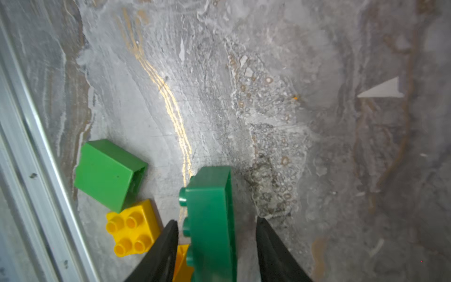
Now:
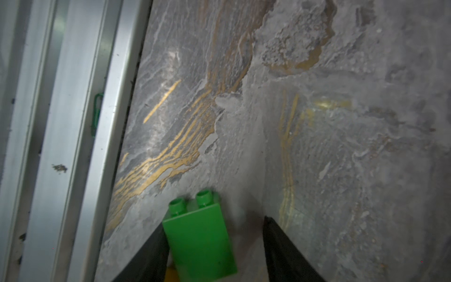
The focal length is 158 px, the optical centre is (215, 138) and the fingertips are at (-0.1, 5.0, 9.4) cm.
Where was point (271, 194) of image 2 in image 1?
[153, 103]
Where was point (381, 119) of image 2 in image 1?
out of view
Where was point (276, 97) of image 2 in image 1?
[111, 23]
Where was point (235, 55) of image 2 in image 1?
[68, 18]
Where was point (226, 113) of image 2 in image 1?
[88, 65]
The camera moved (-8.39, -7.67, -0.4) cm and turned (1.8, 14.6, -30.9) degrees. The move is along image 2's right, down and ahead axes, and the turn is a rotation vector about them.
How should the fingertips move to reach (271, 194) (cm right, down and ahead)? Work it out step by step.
Match in image 1: (153, 103)
Lens distortion: small
With the camera's turn undone = (153, 103) rotated by (-1.8, -14.6, 30.9) degrees = (134, 63)
Shift in x = 134 − 271 = -137 px
Pixels from centre = 134 − 215 = -81 px
Depth = (focal length × move right − pixels from centre × move ahead) / shift = (158 × (-8.39) − (-81) × (-0.4)) / (-137) = (-1325.62 − 32.4) / (-137) = -1358.02 / (-137) = 9.9 cm
Right of the camera ≈ 3.5 cm
Down from the camera ≈ 3.3 cm
Offset = (right, down, depth) − fingertips = (3.5, 3.3, 9.9) − (-0.1, 5.0, 9.4) = (3.6, -1.7, 0.5) cm
If I closed now, would that point be between the fingertips? maybe
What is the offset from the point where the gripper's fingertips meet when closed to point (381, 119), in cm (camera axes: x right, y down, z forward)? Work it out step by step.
Match in image 1: out of view, so can't triangulate
Estimated depth ≈ 9.8 cm
Right of the camera = (x − centre x) × depth / focal length = (381 − 215) × 9.8 / 158 = 10.3 cm
Down from the camera = (y − centre y) × depth / focal length = (119 − 138) × 9.8 / 158 = -1.2 cm
Offset = (right, down, depth) − fingertips = (10.3, -1.2, 9.8) − (-0.1, 5.0, 9.4) = (10.4, -6.2, 0.4) cm
If I closed now, would that point be between the fingertips? no
